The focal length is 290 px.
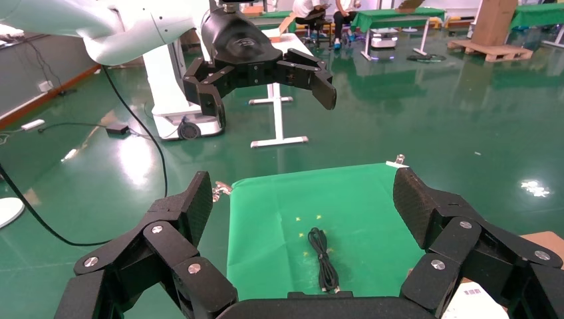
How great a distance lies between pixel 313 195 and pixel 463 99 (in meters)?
1.343

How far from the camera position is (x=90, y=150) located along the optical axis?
1330 millimetres

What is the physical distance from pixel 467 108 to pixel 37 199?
6.554 feet

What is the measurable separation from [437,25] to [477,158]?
3.179 m

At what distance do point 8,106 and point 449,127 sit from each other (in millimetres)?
2699

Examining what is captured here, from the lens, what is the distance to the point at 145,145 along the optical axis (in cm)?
134.5

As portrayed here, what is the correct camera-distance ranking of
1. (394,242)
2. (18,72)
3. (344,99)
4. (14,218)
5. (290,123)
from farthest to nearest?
(18,72) > (344,99) > (290,123) > (14,218) > (394,242)

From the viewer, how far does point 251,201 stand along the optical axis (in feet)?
2.787

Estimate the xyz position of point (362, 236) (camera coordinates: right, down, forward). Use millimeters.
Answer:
(197, 186, 724)

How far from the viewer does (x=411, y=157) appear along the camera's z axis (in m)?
1.165

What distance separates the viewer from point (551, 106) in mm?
1560

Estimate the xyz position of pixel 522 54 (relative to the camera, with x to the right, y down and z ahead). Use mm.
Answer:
(2033, -921, 2449)

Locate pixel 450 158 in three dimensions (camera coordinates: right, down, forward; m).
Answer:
(0.667, -0.017, 1.154)

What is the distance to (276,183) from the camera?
92.3 cm

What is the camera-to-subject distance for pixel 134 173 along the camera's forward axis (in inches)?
45.07

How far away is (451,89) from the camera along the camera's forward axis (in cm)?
182.5

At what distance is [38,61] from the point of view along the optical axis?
222.0cm

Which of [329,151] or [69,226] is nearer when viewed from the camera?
[69,226]

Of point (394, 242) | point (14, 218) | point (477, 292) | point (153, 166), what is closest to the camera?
point (477, 292)

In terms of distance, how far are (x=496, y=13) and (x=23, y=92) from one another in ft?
12.745

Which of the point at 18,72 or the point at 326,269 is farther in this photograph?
the point at 18,72

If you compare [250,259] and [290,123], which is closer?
[250,259]

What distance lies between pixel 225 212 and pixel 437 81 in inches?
70.38
